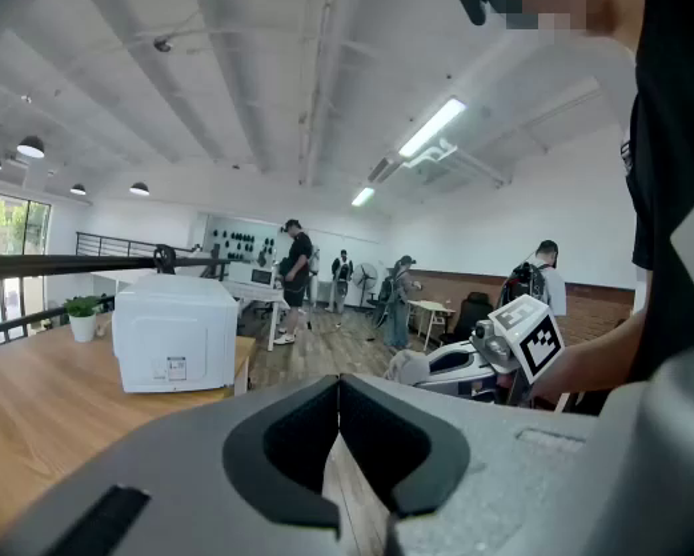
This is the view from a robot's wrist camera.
Which of the spot at <285, 342> and the spot at <372, 158> is at the greater distance from the camera?
Answer: spot at <372, 158>
Which of the spot at <369, 300> and the spot at <470, 188> is at the greater distance from the camera?
Answer: spot at <369, 300>
Which of the spot at <429, 168> and the spot at <418, 315> is at the greater distance from the camera?
Answer: spot at <418, 315>
In this picture, how far from the camera is the spot at <468, 187>, in metres? Digits only.
Answer: 3.26
